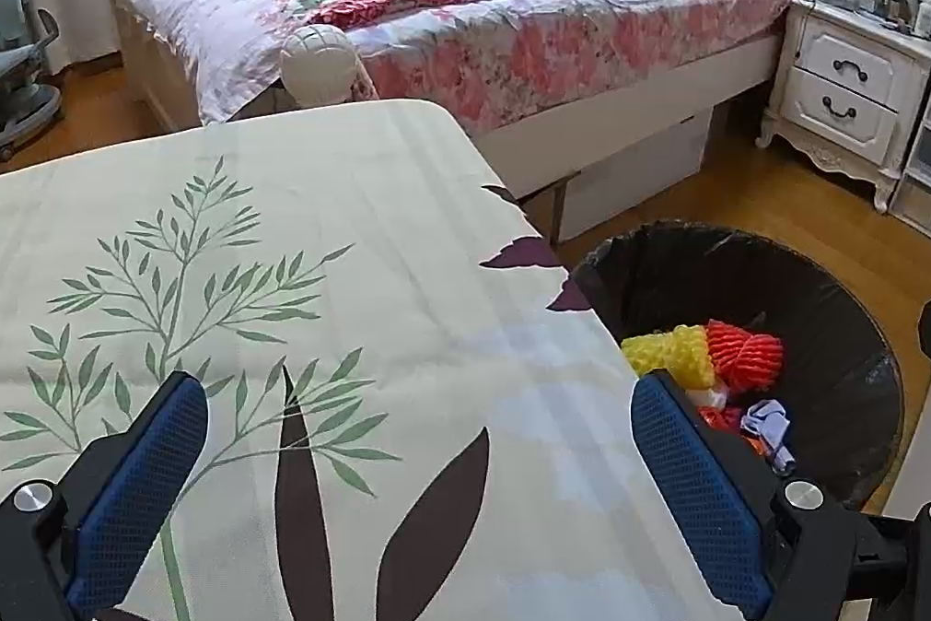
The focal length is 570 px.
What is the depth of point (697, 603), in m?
0.152
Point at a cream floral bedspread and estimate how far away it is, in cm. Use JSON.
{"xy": [421, 592], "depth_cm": 16.2}
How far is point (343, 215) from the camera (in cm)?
33.8
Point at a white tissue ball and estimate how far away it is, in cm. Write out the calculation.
Position in the image: (319, 61)
Edge pixels: (281, 71), (357, 58)
Size in the image = √((357 - 281)² + (71 - 58)²) = 77 px
Physical size ≈ 9.1 cm
Distance from the camera = focal length × physical size / size in the image = 570 × 9.1 / 77 = 67.4 cm
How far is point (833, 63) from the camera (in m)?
1.388
